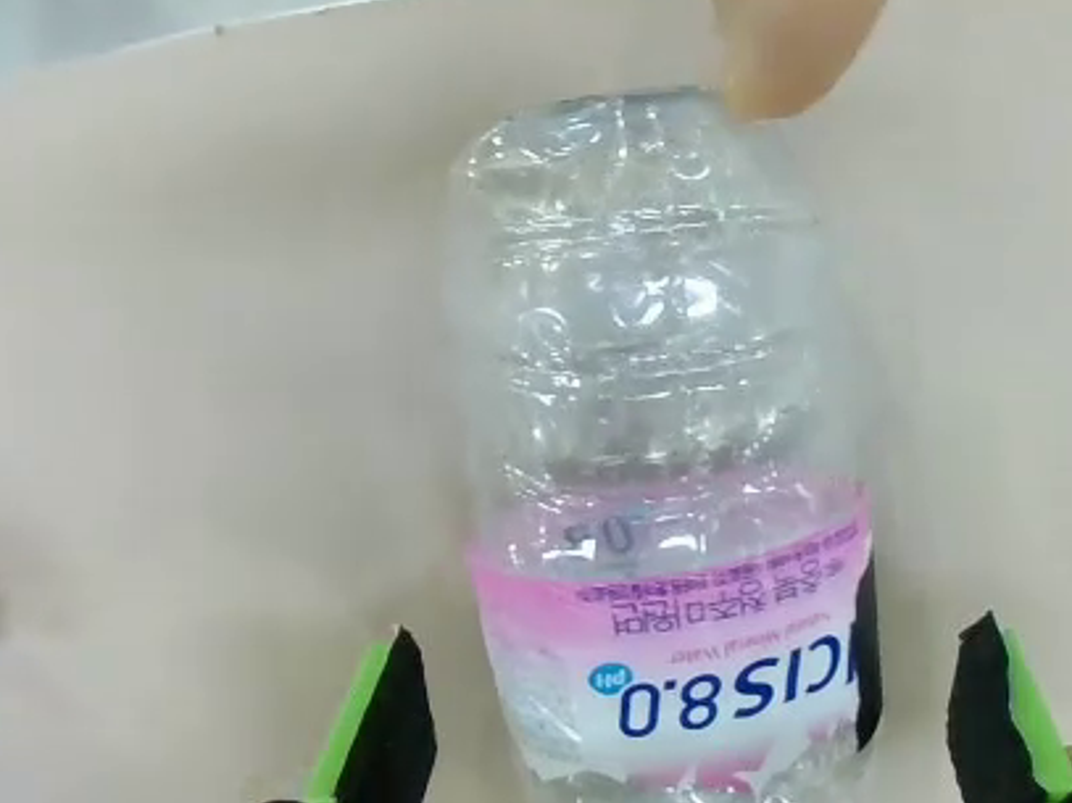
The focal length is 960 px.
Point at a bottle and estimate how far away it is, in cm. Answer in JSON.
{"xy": [672, 583], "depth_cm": 11.5}
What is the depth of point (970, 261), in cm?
16.5
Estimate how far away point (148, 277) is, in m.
0.155
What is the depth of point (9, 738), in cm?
16.0
